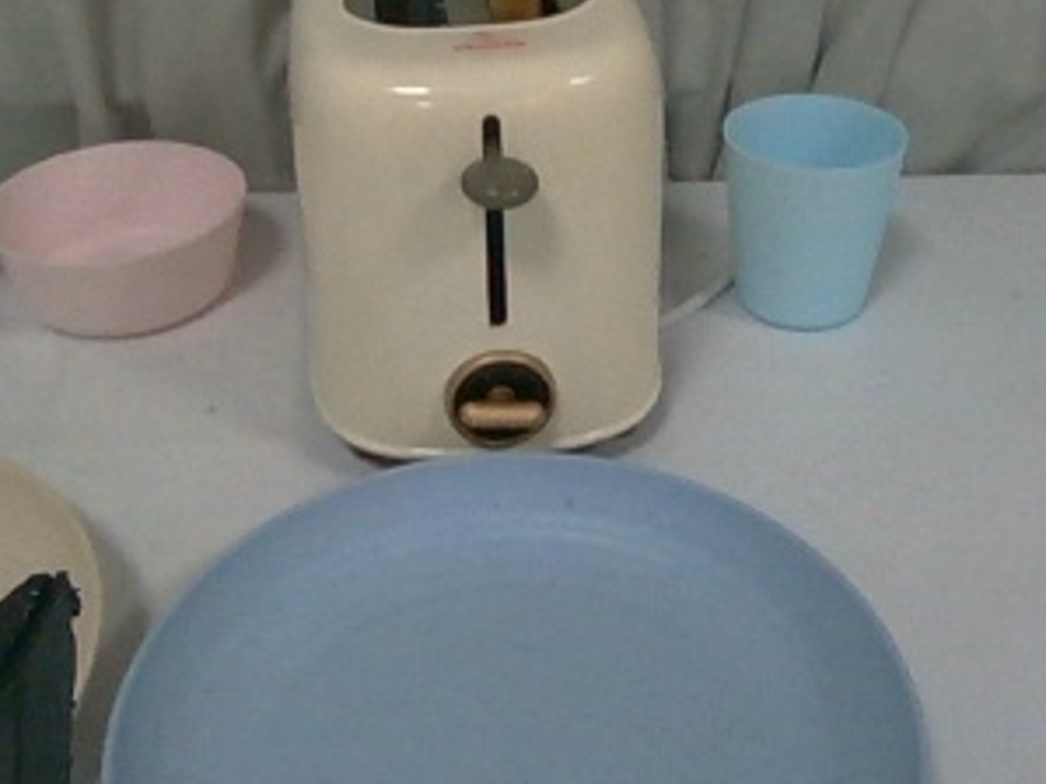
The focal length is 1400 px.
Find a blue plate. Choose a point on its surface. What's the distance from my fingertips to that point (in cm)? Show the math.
Where the fingertips would meet: at (583, 582), depth ≈ 10.0 cm
Blue plate: at (509, 761), depth ≈ 40.1 cm
Forward = object depth - fingertip depth = 40.1 - 10.0 = 30.1 cm
Right of the fingertips ≈ 0.2 cm
Down from the fingertips ≈ 11.9 cm
Total distance = √(forward² + right² + down²) = √(30.1² + 0.2² + 11.9²) = 32.4 cm
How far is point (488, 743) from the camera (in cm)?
40.8
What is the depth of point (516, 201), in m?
0.442
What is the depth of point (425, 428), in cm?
50.2
